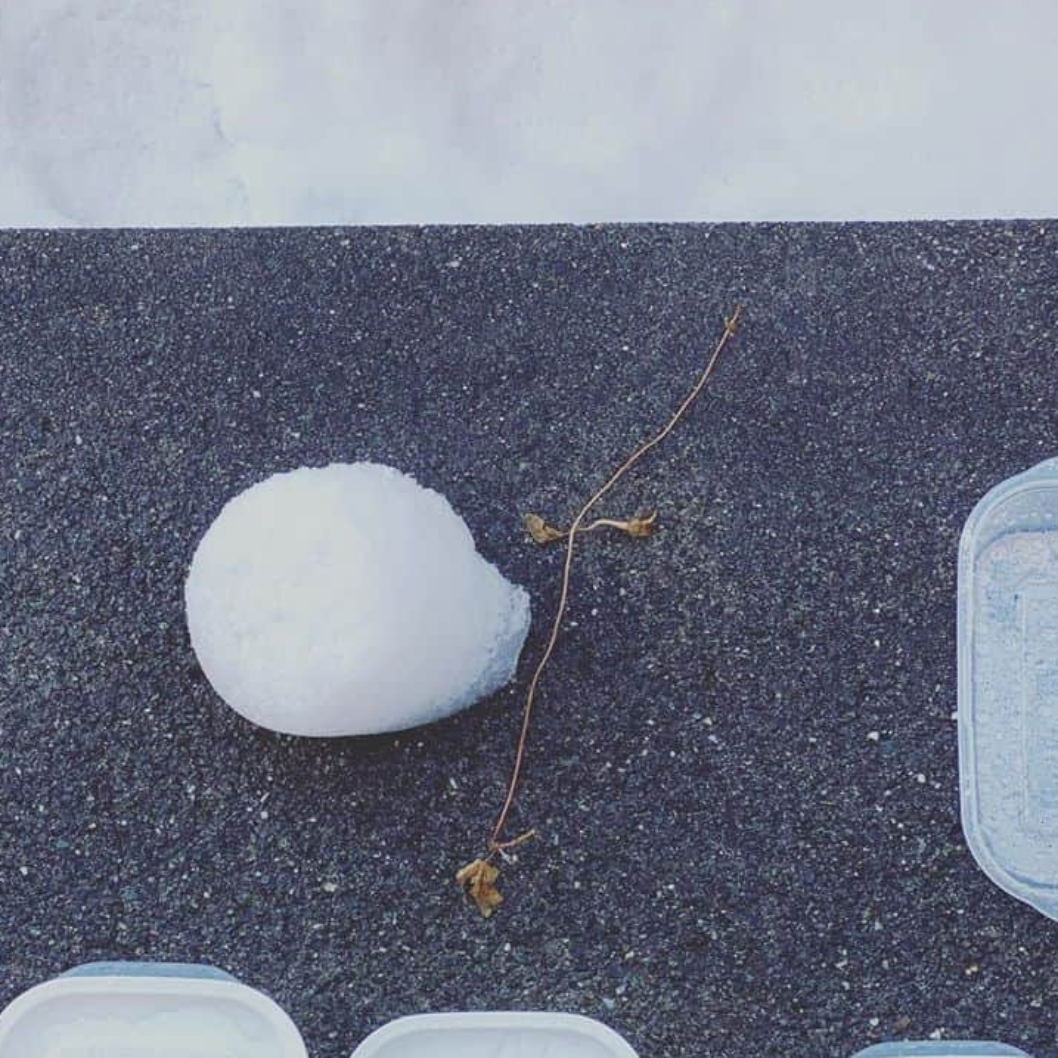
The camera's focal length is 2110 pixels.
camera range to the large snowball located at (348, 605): 0.694 metres.
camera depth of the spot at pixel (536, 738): 0.744 metres.
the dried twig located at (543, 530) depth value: 0.751 metres.
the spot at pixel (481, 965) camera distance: 0.736 metres.
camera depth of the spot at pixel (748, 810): 0.742 metres.
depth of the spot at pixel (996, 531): 0.750 metres.
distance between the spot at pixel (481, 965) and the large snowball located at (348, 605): 0.137 metres.
